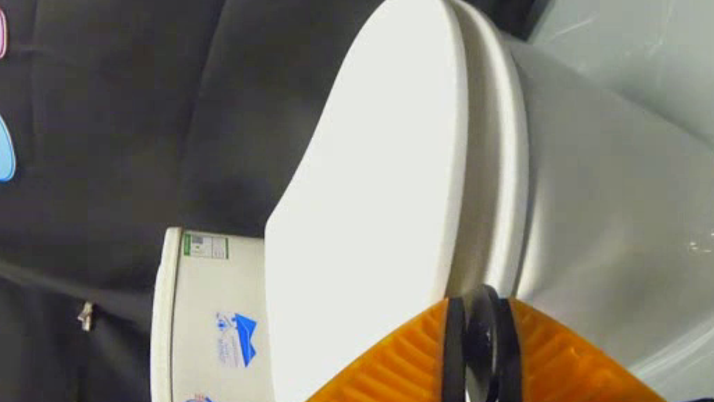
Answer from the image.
Is the surface at (x=668, y=71) farther from the camera than the surface at (x=120, y=244), or is it the other way around? Use a full sentence.
Between the surface at (x=668, y=71) and the surface at (x=120, y=244), the more distant from the lens is the surface at (x=120, y=244).
How far away does the cistern at pixel (x=209, y=338) sit from the point where this was shot (inches)? Use a full sentence.
The range from the camera to the cistern at pixel (x=209, y=338) is 20.6 in.
How much distance separates the camera from the surface at (x=173, y=324) (inches)? Use a full sentence.
Along the camera's viewing axis, the surface at (x=173, y=324) is 20.7 in out.
